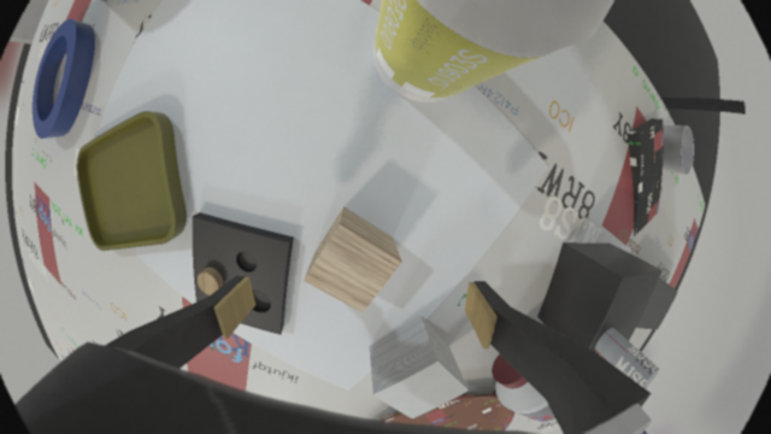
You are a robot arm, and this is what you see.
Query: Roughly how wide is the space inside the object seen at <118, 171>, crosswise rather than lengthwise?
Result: 7.4 centimetres.
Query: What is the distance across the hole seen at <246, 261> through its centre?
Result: 1.3 centimetres.
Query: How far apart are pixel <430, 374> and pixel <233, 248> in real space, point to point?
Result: 12.7 centimetres.
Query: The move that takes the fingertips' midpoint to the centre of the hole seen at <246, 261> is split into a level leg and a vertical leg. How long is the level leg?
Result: 6.2 centimetres.
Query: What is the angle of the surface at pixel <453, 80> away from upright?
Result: 0°.
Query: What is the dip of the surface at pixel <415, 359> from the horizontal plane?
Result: 90°.
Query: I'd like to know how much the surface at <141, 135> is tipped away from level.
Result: 0°.
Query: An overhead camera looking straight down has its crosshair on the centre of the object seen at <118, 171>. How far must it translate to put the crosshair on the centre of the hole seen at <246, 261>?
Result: 11.2 centimetres.
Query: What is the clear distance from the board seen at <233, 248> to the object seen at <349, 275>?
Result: 1.3 centimetres.
